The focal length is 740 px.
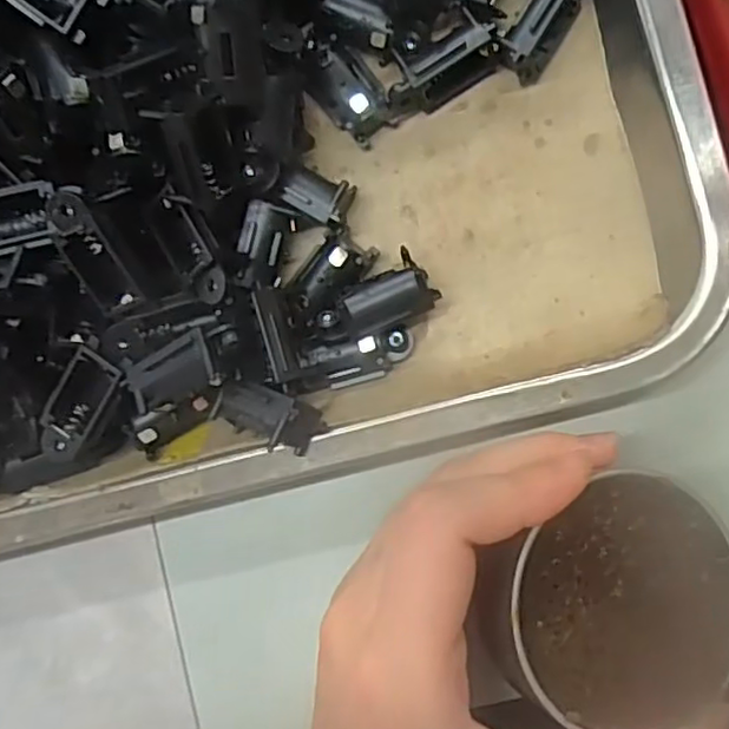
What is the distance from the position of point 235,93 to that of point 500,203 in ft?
0.271

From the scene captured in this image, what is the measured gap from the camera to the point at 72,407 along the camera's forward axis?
222 millimetres

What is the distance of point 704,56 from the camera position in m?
0.193

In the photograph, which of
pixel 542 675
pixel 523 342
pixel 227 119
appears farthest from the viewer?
pixel 523 342

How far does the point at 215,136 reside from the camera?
0.199 metres

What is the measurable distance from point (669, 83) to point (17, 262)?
18.5 cm

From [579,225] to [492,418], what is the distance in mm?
66

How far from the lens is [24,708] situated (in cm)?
25.8

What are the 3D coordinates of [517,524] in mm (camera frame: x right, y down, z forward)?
(35, 36, 168)

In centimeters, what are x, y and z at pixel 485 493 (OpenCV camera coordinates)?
(2.8, 2.9, 16.8)

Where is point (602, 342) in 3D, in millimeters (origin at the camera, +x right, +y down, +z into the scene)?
(68, -6, 206)

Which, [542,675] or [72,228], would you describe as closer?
[542,675]

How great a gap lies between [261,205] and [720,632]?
170 mm

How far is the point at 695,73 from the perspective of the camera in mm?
194

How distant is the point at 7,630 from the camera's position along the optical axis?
26.0cm

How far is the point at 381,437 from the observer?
0.700 ft

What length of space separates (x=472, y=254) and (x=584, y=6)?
8.2 centimetres

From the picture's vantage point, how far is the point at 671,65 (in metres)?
0.195

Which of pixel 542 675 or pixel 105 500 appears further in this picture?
pixel 105 500

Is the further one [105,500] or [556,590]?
[105,500]

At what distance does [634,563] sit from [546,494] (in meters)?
0.033

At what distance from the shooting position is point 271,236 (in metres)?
0.224

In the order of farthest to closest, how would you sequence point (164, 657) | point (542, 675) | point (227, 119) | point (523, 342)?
point (164, 657)
point (523, 342)
point (227, 119)
point (542, 675)
